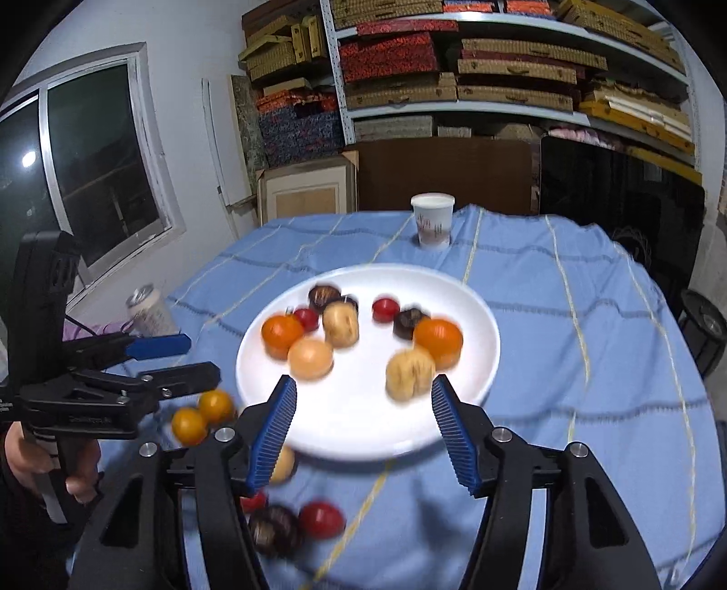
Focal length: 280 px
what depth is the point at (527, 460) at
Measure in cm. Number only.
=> 6.1
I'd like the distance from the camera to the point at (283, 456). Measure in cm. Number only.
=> 18.0
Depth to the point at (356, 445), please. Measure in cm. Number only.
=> 19.8
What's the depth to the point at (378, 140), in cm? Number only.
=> 116.8
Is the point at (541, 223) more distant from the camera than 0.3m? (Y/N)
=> Y
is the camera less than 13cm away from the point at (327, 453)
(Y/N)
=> N
